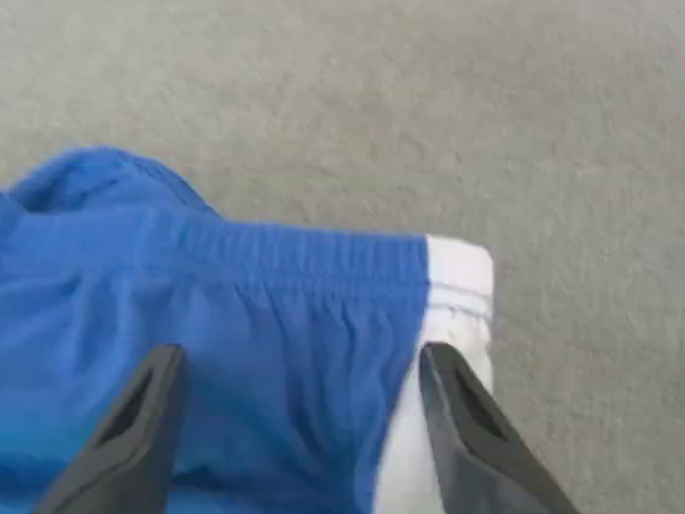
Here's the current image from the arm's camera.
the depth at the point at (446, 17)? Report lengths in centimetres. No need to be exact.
28

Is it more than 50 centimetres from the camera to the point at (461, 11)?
No.

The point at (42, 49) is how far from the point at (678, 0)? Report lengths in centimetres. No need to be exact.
31

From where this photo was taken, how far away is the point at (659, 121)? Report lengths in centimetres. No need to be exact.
25

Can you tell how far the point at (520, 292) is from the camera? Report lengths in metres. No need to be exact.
0.19

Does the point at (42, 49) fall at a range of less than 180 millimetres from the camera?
No.

